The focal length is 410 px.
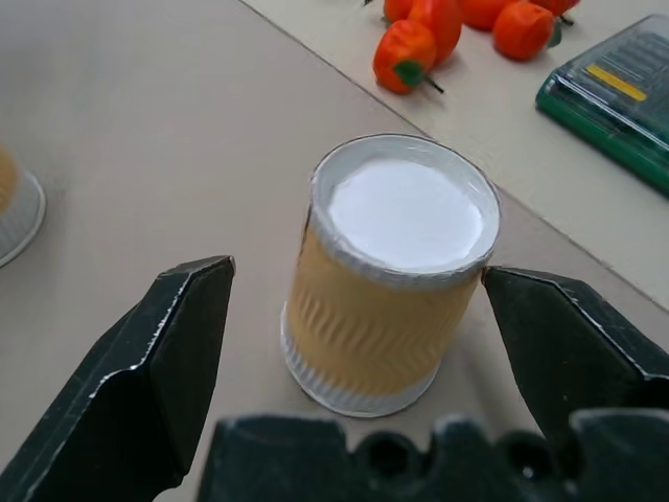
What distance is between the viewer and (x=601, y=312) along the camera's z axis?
6.8 cm

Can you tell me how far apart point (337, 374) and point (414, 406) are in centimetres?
3.4

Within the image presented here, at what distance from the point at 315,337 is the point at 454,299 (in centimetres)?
4.3

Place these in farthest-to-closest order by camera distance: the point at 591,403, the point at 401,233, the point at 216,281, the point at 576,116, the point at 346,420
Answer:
the point at 576,116 → the point at 346,420 → the point at 401,233 → the point at 216,281 → the point at 591,403

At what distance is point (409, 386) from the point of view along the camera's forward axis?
135 millimetres

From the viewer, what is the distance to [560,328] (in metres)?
0.073

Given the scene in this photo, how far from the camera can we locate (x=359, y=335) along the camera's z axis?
118 millimetres

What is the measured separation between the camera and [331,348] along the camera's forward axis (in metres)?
0.125

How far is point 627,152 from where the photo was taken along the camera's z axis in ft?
0.822

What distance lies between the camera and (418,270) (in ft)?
0.335

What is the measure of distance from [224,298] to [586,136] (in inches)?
10.52

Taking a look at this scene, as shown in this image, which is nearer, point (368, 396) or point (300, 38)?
point (368, 396)

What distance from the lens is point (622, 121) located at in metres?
0.251

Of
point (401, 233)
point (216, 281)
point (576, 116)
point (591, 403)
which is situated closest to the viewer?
point (591, 403)

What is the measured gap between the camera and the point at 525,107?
0.909 feet

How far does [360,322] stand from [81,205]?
14.3cm

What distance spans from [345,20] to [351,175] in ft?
0.786

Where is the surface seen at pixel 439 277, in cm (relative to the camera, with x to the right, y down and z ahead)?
(2.8, 0.7, 10.3)

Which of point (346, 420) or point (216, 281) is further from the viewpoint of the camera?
point (346, 420)

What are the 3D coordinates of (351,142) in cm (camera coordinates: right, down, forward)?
(0.7, -3.2, 12.3)

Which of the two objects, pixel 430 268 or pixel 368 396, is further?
pixel 368 396

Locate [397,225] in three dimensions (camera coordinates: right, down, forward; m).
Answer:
(0.018, -0.007, 0.111)
